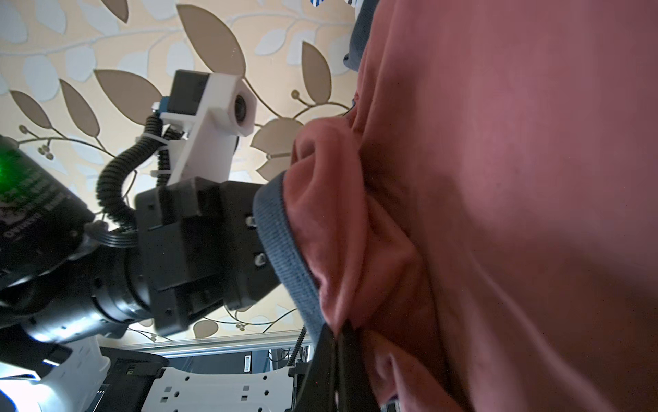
Input: Give the depth of the spot at pixel (353, 380) relative to the camera. Measure in cm. Round it.
Output: 6
Input: how far away is the spot at pixel (398, 393) from the camera in this shot
Measure in cm. Round it.
Output: 9
Input: What's the camera's distance to the spot at pixel (257, 132) in cm? Round it.
Output: 52
Input: What's the distance to the spot at pixel (207, 121) from the camera position in cm? Round it.
Output: 18
Input: What distance is the spot at pixel (186, 324) from the camera at in cm? Round it.
Output: 13
Input: What's the depth of the spot at pixel (318, 100) in this frame in cm? Round it.
Output: 50
Input: What's the depth of the spot at pixel (122, 276) in this frame in cm? Round it.
Output: 15
